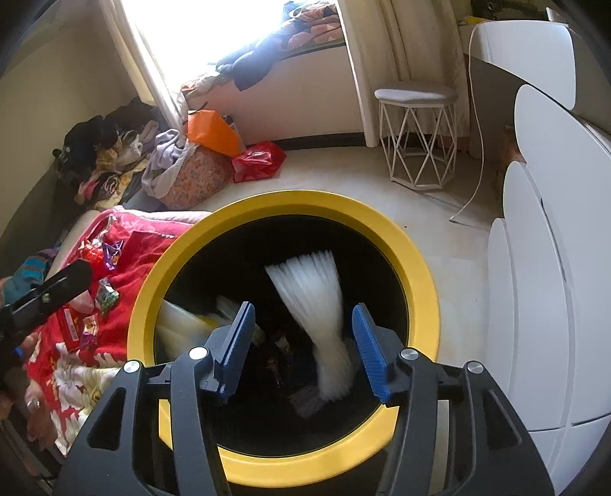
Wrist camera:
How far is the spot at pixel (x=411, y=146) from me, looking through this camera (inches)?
Approximately 44.4 inches.
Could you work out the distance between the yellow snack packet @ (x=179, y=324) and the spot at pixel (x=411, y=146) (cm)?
Close to 135.0 centimeters.
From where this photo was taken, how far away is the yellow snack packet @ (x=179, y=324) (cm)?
It's roughly 20.9 centimeters from the lens.
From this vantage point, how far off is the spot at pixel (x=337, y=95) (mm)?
1116 millimeters or so.
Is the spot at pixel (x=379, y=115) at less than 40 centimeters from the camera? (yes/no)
No.
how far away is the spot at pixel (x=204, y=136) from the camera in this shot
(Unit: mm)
The depth is 1285 millimeters.
